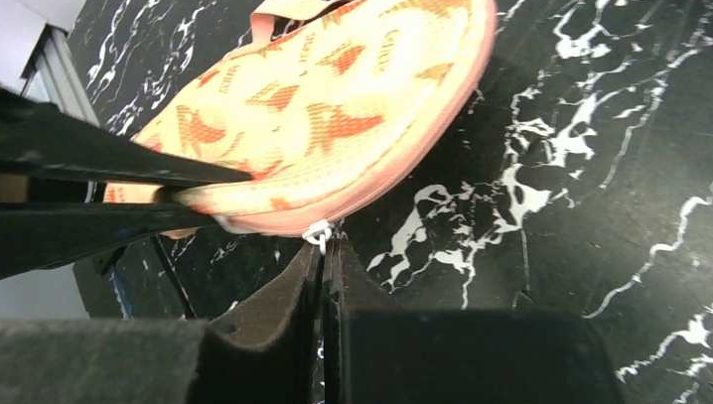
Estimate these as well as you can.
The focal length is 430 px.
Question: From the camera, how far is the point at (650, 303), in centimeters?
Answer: 19.0

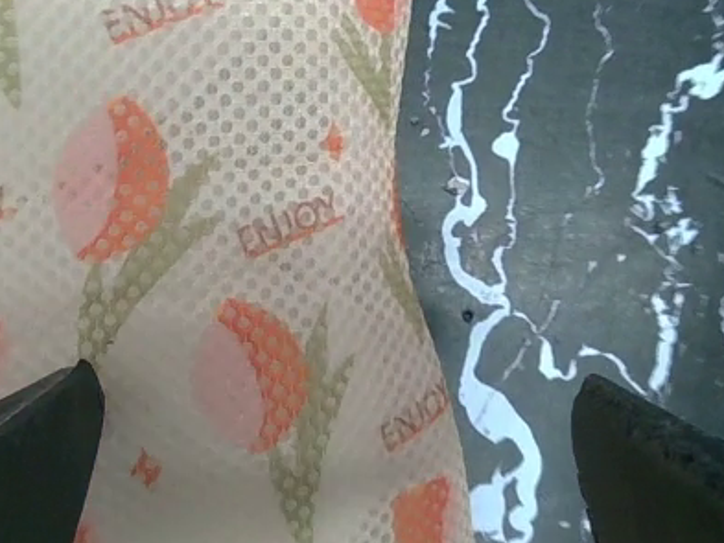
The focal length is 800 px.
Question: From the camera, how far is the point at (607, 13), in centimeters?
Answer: 20.7

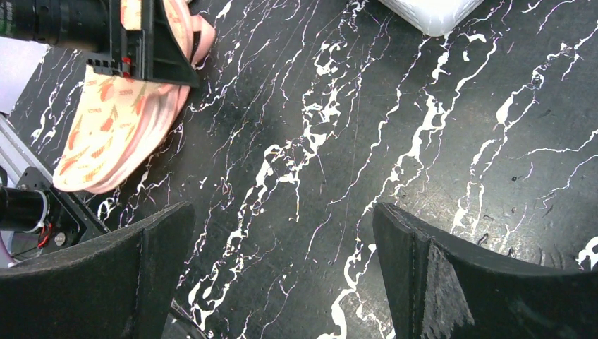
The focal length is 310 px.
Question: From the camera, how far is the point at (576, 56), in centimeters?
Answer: 25.2

